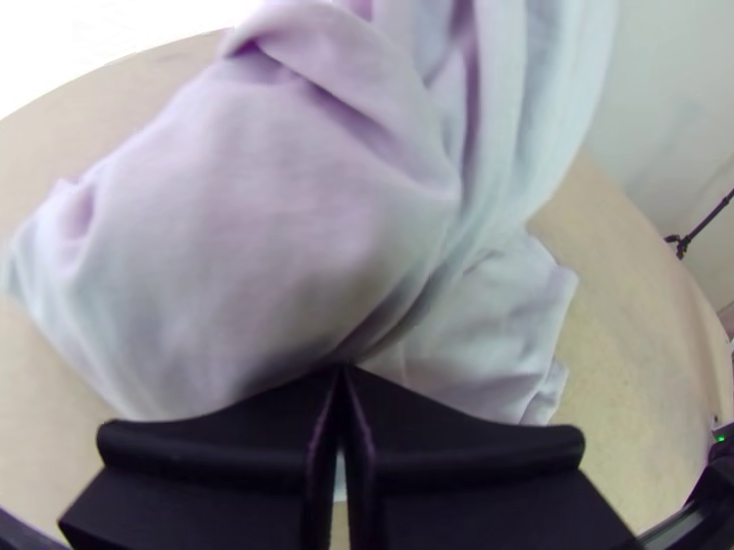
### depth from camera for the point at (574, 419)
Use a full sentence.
Measured from the camera, the point at (574, 419) is 0.15 m away.

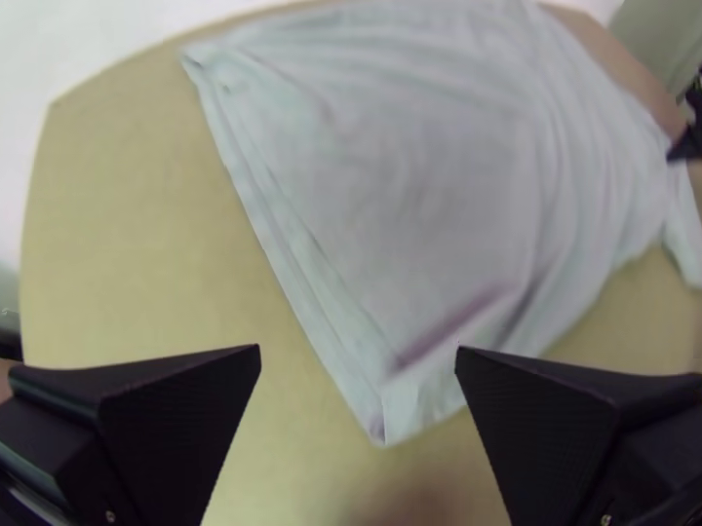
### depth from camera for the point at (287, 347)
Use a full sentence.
Measured from the camera, the point at (287, 347) is 0.23 m away.

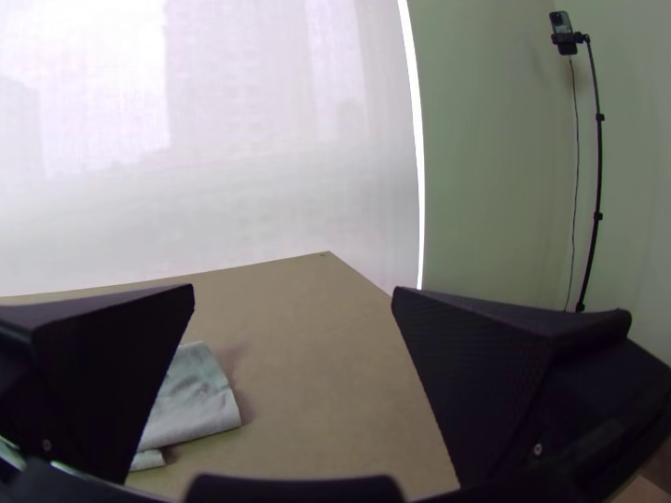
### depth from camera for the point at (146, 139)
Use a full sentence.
Measured from the camera, the point at (146, 139) is 0.46 m away.

